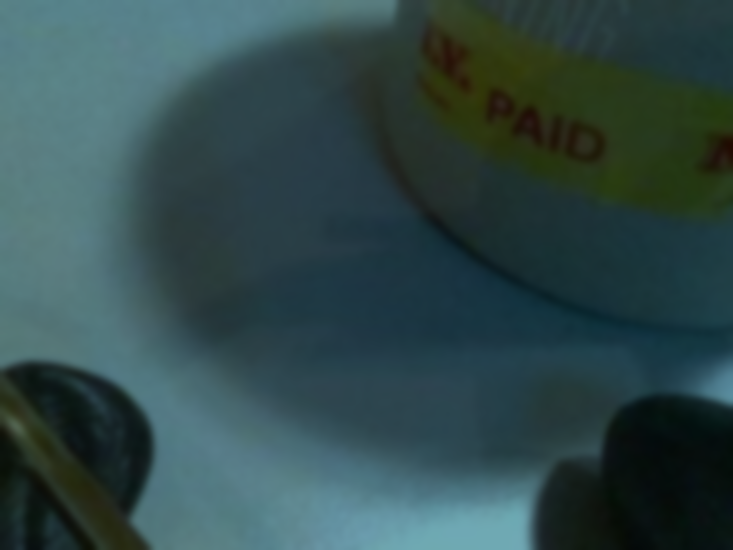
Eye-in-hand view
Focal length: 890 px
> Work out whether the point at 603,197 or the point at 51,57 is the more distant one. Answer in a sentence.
Of the point at 603,197 and the point at 51,57, the more remote from the camera is the point at 51,57.
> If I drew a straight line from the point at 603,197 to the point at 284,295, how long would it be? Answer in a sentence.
The point at 603,197 and the point at 284,295 are 0.042 metres apart.
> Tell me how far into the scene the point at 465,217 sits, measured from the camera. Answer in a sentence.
The range from the camera to the point at 465,217 is 0.126 metres.
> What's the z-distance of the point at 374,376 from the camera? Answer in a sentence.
By my estimate, the point at 374,376 is 0.115 metres from the camera.
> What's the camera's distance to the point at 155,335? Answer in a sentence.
Looking through the camera, the point at 155,335 is about 0.114 metres away.
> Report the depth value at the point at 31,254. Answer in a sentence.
The point at 31,254 sits 0.119 metres from the camera.
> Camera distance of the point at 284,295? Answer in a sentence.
The picture puts the point at 284,295 at a depth of 0.121 metres.
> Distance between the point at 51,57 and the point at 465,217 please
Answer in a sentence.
Taking depth into account, the point at 51,57 and the point at 465,217 are 0.074 metres apart.
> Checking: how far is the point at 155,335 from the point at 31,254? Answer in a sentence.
The Euclidean distance from the point at 155,335 to the point at 31,254 measures 0.022 metres.
